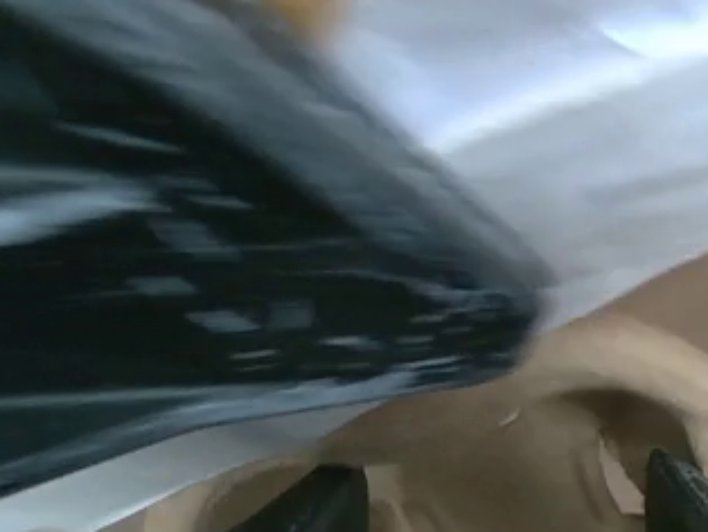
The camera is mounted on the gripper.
the spot at pixel 359,465 camera range ... 12.8 cm
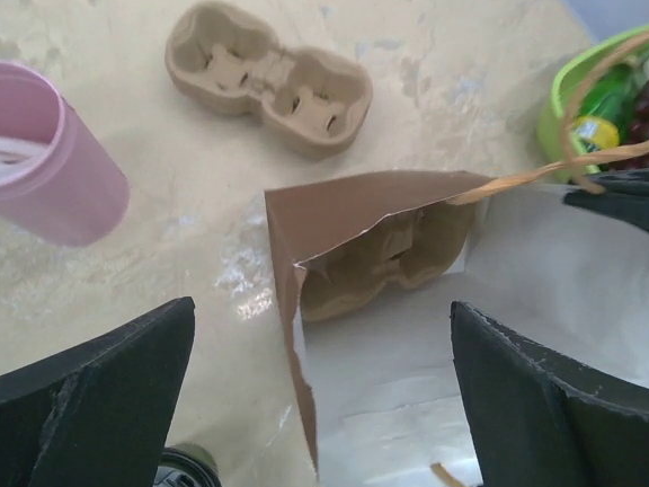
the spot at pixel 129,111 camera range ... 50.2 cm
